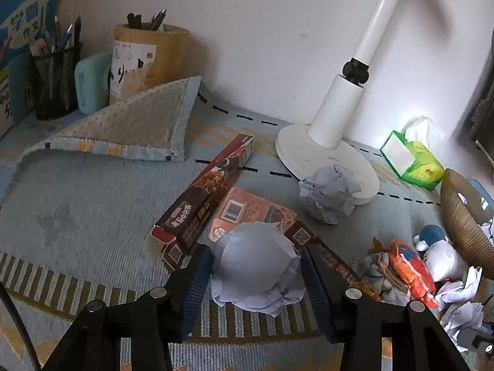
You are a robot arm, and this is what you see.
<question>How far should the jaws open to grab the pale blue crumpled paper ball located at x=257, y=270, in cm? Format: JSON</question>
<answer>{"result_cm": 4.5}</answer>
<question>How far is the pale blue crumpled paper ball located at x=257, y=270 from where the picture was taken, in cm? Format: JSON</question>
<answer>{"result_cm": 10.2}</answer>
